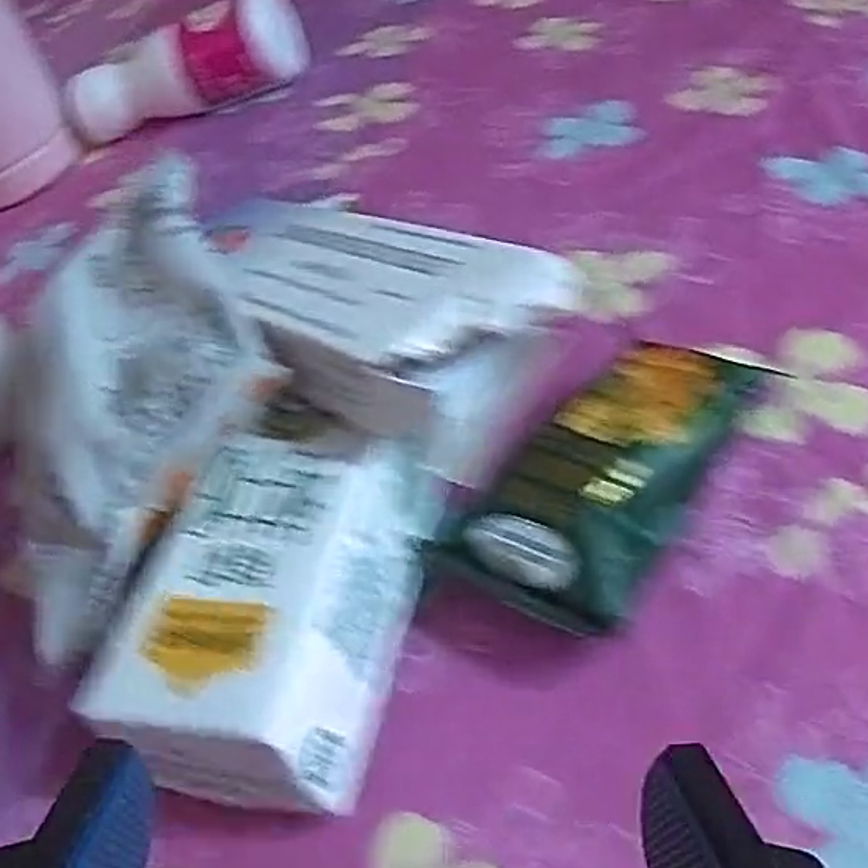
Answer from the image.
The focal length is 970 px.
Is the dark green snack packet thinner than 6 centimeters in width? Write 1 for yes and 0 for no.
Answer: 1
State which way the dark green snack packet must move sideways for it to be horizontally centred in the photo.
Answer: Left
